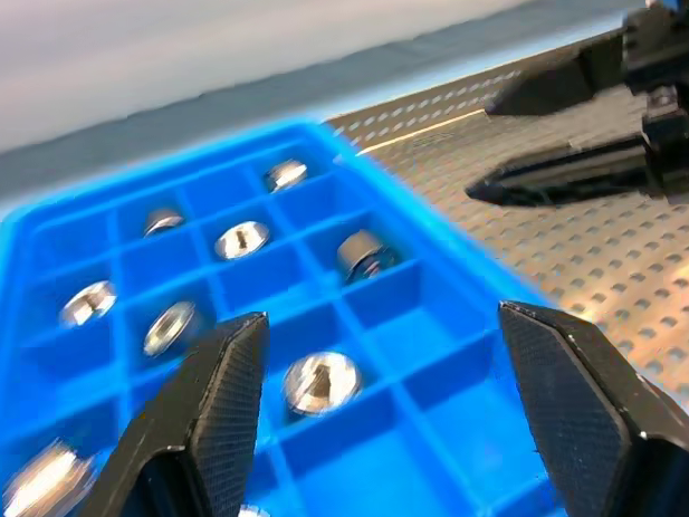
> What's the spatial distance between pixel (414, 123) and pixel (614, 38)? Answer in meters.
Approx. 0.244 m
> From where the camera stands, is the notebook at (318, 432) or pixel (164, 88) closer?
Not in frame
